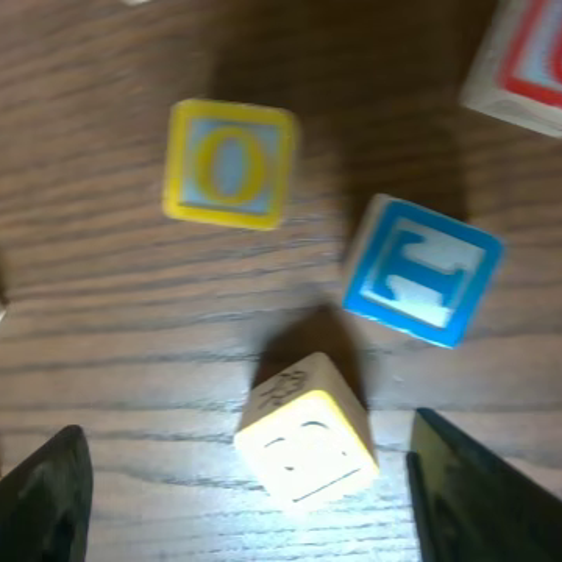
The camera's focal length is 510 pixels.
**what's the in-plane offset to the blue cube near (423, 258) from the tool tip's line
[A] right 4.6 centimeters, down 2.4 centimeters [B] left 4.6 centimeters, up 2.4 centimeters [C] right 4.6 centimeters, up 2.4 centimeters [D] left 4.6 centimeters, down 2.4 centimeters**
C

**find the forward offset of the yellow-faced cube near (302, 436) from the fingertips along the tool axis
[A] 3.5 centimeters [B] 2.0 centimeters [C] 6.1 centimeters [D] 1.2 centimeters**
A

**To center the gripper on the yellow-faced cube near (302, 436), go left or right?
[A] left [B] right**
B

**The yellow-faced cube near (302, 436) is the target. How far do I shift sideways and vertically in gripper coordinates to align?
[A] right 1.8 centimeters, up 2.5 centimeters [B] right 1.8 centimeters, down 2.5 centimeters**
B

